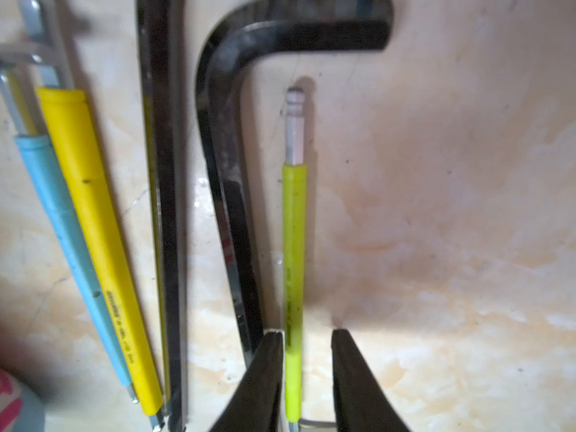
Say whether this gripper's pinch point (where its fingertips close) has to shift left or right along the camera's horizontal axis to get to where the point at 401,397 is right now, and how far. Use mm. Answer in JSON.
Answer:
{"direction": "right", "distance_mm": 51}

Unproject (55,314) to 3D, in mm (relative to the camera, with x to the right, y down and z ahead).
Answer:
(-102, 40, 114)

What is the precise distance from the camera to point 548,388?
0.11 meters

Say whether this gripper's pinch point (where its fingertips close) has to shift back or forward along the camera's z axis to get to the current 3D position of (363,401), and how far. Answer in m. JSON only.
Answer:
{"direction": "back", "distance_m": 0.034}

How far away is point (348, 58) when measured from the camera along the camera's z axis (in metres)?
0.06

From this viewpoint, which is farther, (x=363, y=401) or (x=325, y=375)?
(x=325, y=375)

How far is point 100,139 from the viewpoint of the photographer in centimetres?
7.8

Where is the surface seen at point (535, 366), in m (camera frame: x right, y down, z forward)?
(0.113, 0.064, 0.104)

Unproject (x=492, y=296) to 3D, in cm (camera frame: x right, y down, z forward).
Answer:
(8.0, 2.9, 9.0)

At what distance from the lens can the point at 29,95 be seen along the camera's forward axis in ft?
0.24

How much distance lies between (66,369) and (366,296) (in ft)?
0.51

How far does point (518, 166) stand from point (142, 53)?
109 mm

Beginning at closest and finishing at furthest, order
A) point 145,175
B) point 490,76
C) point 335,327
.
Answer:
point 490,76 → point 145,175 → point 335,327

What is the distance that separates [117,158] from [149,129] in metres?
0.02

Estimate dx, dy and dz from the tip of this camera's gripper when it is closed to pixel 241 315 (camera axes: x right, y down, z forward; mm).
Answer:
(-25, -13, 1)

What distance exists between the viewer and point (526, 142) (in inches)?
2.60

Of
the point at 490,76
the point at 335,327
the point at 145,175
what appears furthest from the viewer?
the point at 335,327

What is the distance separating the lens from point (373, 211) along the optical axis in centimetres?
8.0

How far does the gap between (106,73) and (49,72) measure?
12 mm

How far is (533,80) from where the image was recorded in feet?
0.20

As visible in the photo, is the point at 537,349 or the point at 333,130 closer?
the point at 333,130

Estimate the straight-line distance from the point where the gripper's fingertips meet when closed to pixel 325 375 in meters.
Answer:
0.03

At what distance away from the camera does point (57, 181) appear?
8.1 cm

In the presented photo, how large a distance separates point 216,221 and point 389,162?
0.06m

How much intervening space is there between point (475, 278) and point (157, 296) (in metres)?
0.13

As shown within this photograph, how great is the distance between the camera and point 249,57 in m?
0.06

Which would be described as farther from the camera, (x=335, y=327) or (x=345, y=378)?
(x=335, y=327)
